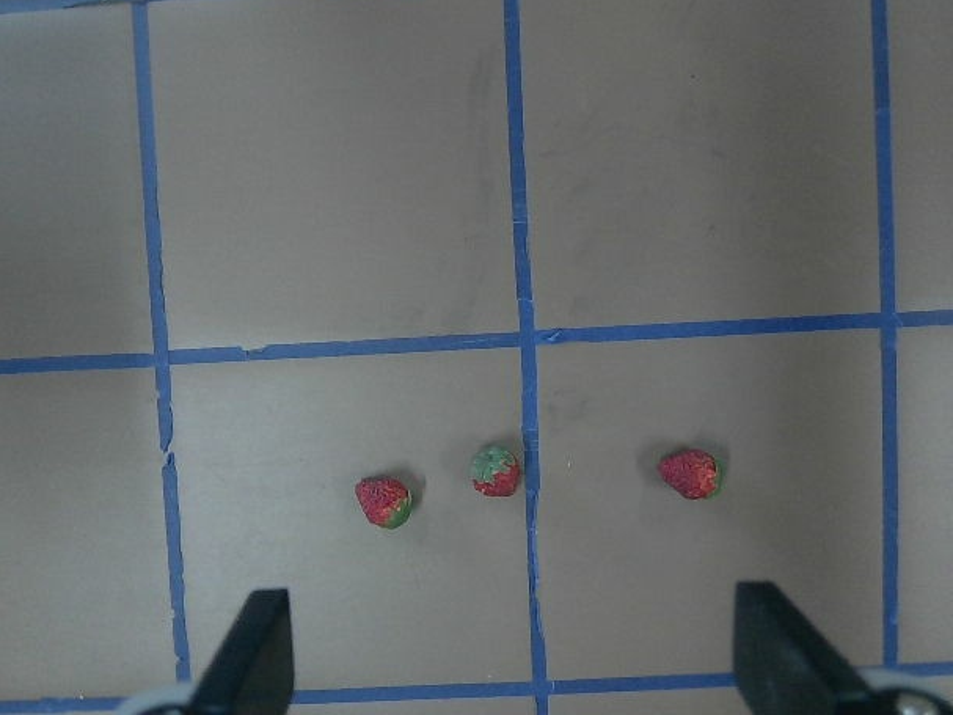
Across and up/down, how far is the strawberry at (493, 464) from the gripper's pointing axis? right: 11 millimeters / down: 52 millimeters
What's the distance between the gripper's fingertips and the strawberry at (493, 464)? around 304 millimeters
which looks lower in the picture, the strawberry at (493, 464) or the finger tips the finger tips
